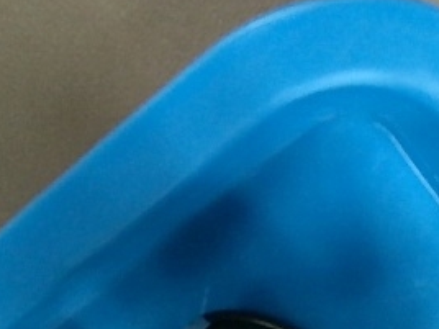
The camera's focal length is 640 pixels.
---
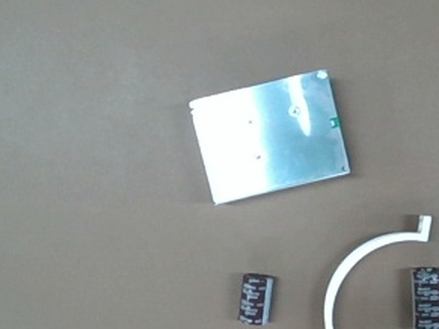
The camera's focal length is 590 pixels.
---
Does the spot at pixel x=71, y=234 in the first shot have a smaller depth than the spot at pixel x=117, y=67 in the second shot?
yes

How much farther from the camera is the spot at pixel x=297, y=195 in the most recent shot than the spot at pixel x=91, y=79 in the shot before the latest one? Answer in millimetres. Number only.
446

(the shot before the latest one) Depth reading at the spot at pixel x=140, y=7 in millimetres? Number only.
129

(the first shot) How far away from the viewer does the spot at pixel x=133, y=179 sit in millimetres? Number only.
104

